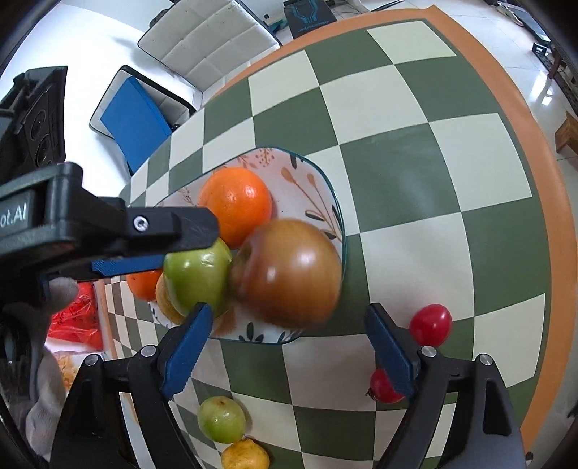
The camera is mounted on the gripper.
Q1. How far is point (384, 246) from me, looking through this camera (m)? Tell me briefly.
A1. The distance between the lens and point (384, 246) is 0.149 meters.

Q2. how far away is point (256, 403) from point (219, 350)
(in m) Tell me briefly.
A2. The straight-line distance between point (219, 350) and point (256, 403) is 0.074 meters.

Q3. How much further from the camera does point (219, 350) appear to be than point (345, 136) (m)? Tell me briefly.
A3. The range offset of point (219, 350) beyond point (345, 136) is 0.057 meters.

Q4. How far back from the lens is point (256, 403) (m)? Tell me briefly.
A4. Judging by eye, point (256, 403) is 0.196 meters from the camera.

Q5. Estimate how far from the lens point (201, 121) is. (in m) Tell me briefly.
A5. The camera sees point (201, 121) at a depth of 0.261 meters.

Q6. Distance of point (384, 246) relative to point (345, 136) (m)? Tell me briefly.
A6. Between point (345, 136) and point (384, 246), the distance is 0.095 meters.

